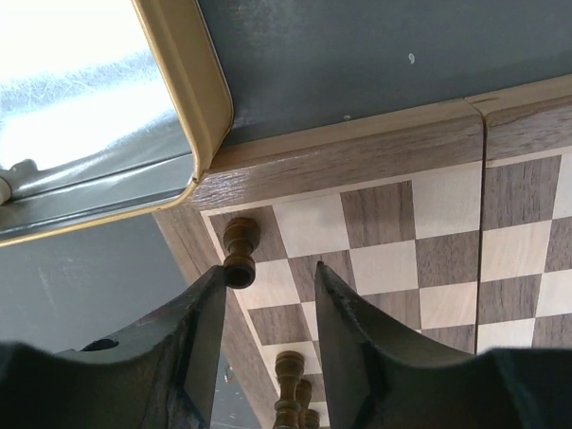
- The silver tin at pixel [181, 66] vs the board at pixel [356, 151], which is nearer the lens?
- The silver tin.
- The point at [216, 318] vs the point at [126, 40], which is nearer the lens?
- The point at [216, 318].
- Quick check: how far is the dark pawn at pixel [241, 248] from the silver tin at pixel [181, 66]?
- Approximately 7.6 centimetres.
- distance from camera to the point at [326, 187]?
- Approximately 15.7 centimetres.
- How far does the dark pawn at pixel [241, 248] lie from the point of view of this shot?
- Approximately 15.9 centimetres.
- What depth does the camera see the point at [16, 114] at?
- Approximately 17.0 centimetres.
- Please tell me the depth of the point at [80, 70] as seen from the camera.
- Approximately 15.8 centimetres.
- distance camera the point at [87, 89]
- Approximately 16.2 centimetres.
